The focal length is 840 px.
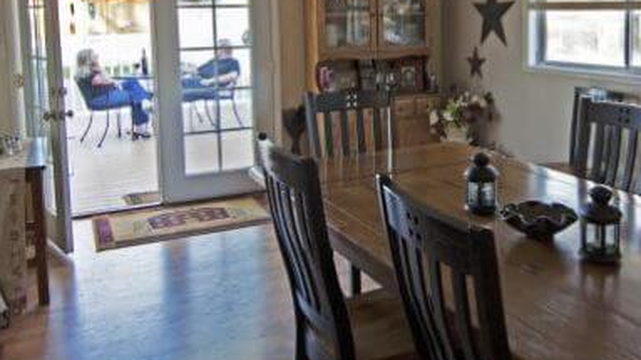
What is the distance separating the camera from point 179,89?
20.5 ft

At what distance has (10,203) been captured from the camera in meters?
4.06

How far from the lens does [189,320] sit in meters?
3.92

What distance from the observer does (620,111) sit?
305 centimetres

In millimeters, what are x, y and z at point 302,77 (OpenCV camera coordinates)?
(-138, -790, 6552)

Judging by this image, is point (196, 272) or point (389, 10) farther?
point (389, 10)

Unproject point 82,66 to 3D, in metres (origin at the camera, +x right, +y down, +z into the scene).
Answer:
(-2.79, -1.34, 10.11)

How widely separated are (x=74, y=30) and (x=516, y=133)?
721 centimetres

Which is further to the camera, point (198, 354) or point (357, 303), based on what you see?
point (198, 354)

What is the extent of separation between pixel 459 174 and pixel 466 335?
1.69m

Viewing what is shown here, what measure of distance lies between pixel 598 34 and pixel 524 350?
430 cm

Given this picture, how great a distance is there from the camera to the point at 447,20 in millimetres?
6850

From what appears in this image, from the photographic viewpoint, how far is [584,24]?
5519mm

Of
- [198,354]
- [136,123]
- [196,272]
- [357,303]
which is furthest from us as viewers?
[136,123]

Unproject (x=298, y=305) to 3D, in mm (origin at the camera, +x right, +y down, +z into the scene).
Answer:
(-68, 400, 2658)

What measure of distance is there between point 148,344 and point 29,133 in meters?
2.62

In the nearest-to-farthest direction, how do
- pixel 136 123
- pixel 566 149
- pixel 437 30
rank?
pixel 566 149
pixel 437 30
pixel 136 123

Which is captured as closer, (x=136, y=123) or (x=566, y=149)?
(x=566, y=149)

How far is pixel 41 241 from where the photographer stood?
419 centimetres

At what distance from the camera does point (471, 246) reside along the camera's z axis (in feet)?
4.73

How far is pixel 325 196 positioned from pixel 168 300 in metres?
1.63

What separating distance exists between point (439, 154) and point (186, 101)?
3.08 meters

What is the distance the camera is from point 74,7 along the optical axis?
36.9 ft
